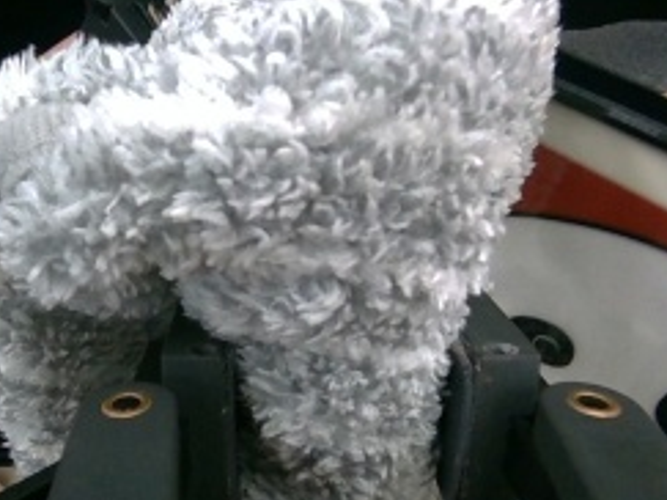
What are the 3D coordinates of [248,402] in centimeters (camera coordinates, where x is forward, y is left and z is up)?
(7.9, 1.1, -2.0)

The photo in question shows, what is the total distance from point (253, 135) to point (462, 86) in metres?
0.023

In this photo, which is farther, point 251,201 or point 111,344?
point 111,344

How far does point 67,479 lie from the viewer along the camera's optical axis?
56 mm

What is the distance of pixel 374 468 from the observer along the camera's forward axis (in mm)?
78

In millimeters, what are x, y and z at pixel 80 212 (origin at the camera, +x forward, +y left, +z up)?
(68, 30, 4)

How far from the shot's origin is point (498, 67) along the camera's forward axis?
0.225 feet

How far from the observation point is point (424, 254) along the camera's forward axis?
0.237 ft

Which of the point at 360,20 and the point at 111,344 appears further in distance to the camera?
the point at 111,344

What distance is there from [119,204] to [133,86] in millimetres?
14

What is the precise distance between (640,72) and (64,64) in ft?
5.156

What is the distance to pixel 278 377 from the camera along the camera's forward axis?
0.076 m

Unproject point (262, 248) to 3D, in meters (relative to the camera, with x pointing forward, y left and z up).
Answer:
(0.067, 0.008, 0.000)

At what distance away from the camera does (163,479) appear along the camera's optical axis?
57 mm

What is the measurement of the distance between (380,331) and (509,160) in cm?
2.6

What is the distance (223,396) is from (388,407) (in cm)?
2.1

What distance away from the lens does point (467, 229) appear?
0.074 metres

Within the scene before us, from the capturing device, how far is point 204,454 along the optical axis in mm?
75

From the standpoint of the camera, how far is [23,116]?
0.232 feet

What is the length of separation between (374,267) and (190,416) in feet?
0.098
